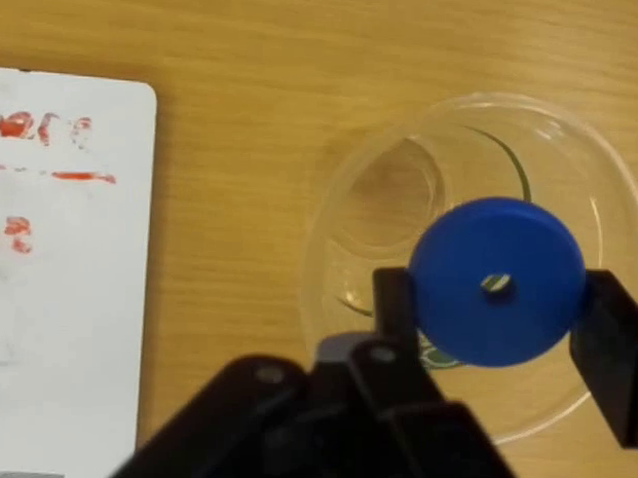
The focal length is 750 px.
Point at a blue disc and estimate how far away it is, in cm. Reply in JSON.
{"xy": [494, 258], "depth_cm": 15.4}
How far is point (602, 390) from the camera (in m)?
0.150
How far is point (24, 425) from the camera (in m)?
0.281
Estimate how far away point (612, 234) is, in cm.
31.1
